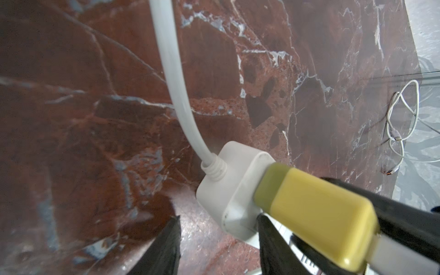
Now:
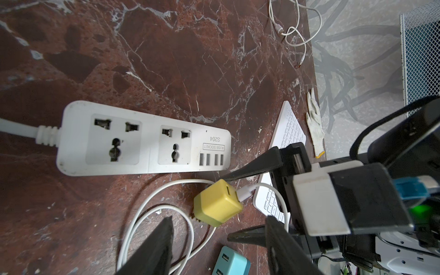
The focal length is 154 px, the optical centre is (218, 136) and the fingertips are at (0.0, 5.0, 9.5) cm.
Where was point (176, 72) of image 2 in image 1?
[310, 144]
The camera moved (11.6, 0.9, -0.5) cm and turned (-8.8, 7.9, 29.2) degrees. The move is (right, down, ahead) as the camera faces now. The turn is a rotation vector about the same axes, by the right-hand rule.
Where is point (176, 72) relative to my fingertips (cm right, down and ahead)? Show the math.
In image 1: (310, 144)
Lens distortion: small
Without the rotation = (310, 144) rotated by (8.8, -7.9, -29.2) degrees = (273, 83)
Parallax in x = 273 - 176 = 97 px
Pixels from centre = 273 - 218 = 55 px
Depth = (focal length * move right - pixels from centre * move ahead) / parallax = (154 * 11.6 - 55 * (-0.5)) / 97 = (1786.4 - (-27.5)) / 97 = 1813.9 / 97 = 18.7 cm
Right of the camera: about -5.2 cm
Down from the camera: about -7.4 cm
From the fingertips = (right, down, depth) - fingertips = (-5.2, -7.4, 18.7) - (0.0, 5.0, 9.5) = (-5.2, -12.4, 9.2) cm
Would closing now pinch that exact spot? no
